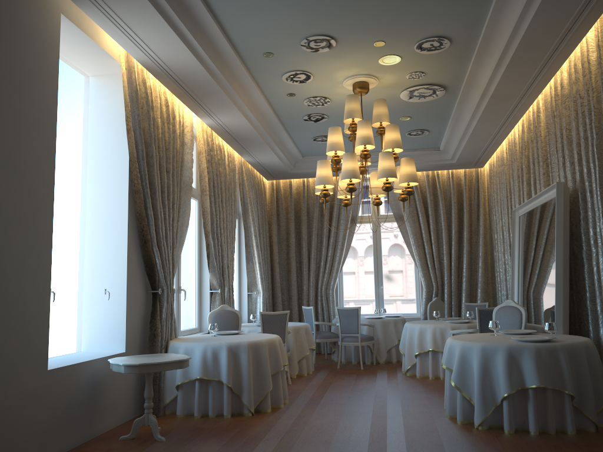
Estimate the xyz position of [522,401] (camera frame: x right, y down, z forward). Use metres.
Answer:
(2.15, 1.71, 5.10)

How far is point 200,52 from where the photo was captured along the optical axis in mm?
5940

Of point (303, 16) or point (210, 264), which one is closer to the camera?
point (303, 16)

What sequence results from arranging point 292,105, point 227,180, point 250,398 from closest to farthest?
point 250,398
point 292,105
point 227,180

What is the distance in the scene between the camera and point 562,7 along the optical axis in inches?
199

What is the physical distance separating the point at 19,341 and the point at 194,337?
276 cm

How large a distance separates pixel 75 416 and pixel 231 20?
430 cm

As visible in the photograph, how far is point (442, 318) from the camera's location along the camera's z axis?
9225 mm

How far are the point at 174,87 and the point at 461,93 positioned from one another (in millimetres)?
4148

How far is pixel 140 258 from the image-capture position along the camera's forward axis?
632cm

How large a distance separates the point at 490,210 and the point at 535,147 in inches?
153

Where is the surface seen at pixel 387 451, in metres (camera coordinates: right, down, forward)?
(0.74, 1.95, 4.51)

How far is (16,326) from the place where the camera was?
417 centimetres

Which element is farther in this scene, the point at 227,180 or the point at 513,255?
the point at 227,180

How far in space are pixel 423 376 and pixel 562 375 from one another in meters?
3.49

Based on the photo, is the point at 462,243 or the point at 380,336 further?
the point at 462,243

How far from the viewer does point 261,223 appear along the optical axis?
11.6 meters

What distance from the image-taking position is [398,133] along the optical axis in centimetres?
693

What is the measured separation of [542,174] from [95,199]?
615 centimetres

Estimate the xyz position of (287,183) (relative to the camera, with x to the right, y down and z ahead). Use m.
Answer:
(-0.33, -1.00, 12.46)

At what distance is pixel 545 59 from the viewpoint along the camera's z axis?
20.3ft

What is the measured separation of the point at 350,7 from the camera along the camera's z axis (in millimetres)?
5452

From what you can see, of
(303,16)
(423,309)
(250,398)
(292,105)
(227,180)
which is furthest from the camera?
(423,309)
